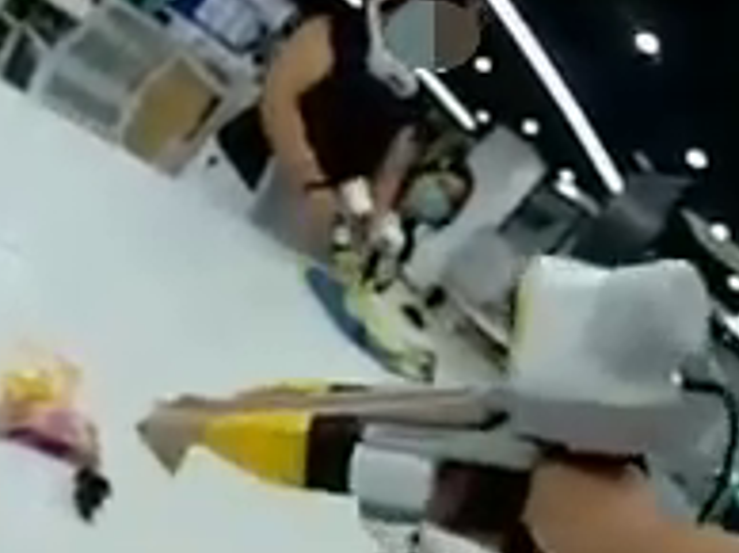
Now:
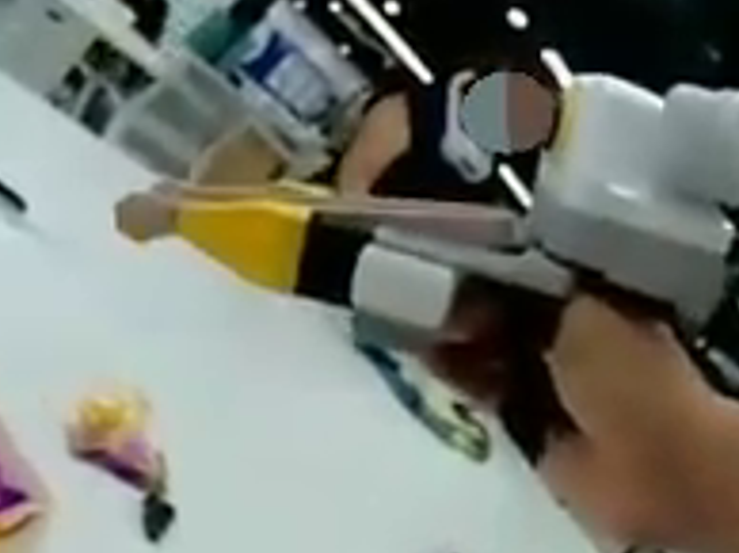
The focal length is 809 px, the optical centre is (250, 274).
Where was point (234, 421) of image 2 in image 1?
[169, 377]
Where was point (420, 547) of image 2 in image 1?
hidden
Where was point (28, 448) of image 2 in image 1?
out of view
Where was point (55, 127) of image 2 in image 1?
out of view
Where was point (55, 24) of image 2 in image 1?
out of view
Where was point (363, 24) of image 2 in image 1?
out of view
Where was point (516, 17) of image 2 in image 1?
out of view
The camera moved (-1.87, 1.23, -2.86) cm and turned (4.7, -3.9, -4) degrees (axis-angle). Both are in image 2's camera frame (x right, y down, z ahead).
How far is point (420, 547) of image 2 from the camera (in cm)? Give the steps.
Same point in image 1: hidden, so can't triangulate
Estimated depth: about 88.0 cm
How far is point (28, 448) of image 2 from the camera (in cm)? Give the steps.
Same point in image 1: out of view, so can't triangulate
Estimated depth: about 48.5 cm
